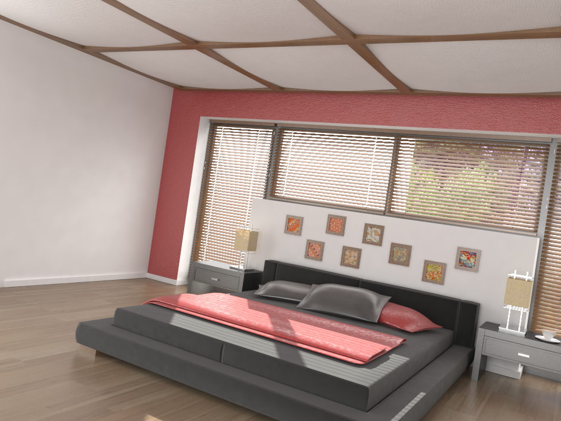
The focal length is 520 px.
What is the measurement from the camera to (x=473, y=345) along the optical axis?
442 cm

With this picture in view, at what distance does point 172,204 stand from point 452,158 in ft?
11.2

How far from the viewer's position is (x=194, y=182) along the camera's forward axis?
6433 millimetres

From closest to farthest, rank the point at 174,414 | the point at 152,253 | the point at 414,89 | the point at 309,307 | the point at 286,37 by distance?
1. the point at 174,414
2. the point at 286,37
3. the point at 309,307
4. the point at 414,89
5. the point at 152,253

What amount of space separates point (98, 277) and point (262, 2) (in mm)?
4023

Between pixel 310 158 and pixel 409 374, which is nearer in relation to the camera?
pixel 409 374

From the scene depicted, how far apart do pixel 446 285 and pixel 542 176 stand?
1.29 m

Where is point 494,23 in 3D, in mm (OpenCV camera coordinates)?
(1217, -1060, 2915)

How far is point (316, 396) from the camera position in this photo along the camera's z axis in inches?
108

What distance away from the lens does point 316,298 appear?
14.5ft

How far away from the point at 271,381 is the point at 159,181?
167 inches

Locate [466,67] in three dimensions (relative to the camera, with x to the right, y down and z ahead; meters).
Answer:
(1.33, -1.02, 3.68)

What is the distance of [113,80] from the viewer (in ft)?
19.0

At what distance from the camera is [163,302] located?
3.77 metres

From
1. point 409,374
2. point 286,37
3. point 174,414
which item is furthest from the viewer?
point 286,37

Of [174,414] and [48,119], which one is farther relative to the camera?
[48,119]

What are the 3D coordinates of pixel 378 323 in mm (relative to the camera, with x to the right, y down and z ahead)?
(814, 932, 4265)

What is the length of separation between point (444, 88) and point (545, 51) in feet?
4.04

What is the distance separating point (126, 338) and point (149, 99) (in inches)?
148

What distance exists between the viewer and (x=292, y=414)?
8.68 ft

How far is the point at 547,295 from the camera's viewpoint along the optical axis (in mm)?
4527

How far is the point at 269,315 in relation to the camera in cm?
373
